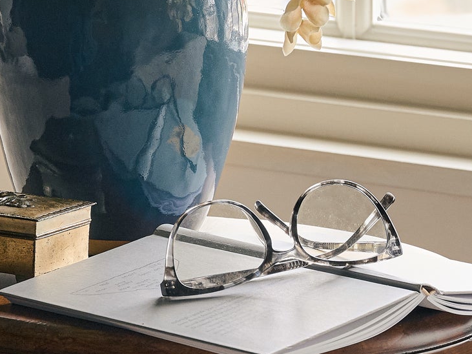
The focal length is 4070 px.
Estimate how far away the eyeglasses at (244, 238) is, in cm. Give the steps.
Opposite edges: (165, 258), (388, 217)
Physical span ≈ 15.8 cm
Span in pixels = √((388 − 165)² + (258 − 217)²) = 227 px
Distance = focal length × physical span ÷ span in pixels = 4070 × 15.8 ÷ 227 = 283.3 cm
